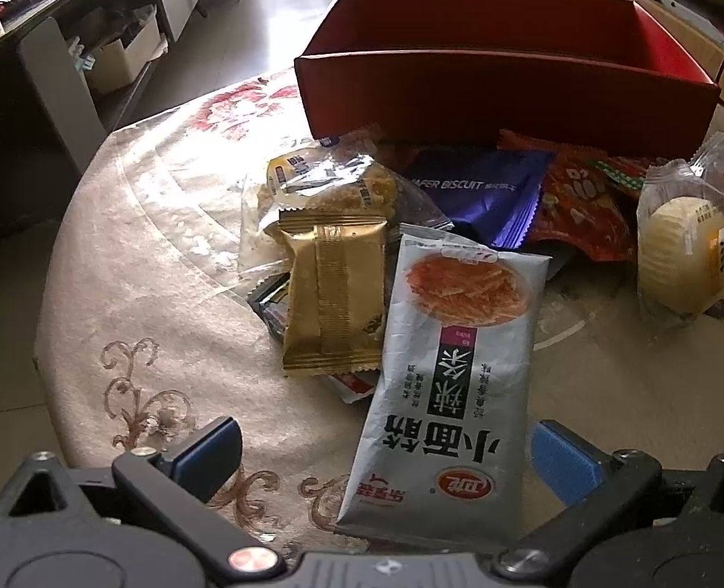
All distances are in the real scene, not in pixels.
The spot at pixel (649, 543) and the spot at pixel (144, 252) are 293 mm apart.
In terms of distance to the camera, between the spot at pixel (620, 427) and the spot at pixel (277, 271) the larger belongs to the spot at pixel (277, 271).
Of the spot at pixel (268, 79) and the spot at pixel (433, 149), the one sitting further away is the spot at pixel (268, 79).
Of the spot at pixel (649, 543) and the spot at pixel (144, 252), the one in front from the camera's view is the spot at pixel (649, 543).
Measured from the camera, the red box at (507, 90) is 255 mm away.
